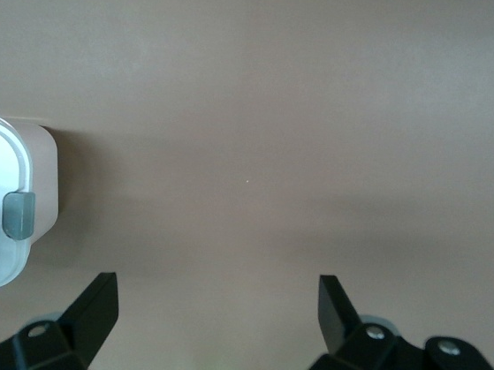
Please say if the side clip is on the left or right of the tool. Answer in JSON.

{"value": "left"}

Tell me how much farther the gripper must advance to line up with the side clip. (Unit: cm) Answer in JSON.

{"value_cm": 28.3}

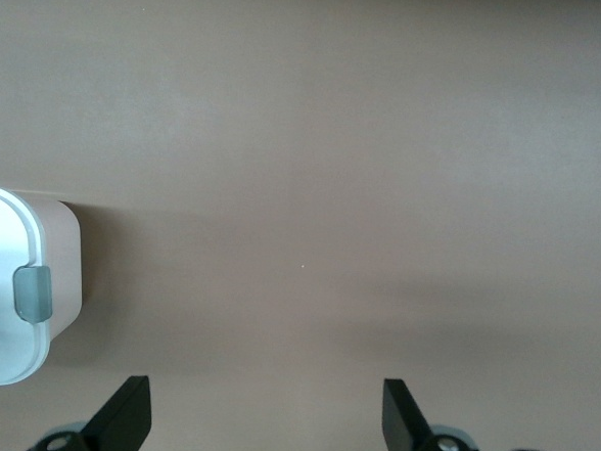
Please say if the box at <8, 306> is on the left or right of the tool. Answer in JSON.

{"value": "left"}

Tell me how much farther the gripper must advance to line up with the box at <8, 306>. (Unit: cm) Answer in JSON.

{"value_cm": 27.6}

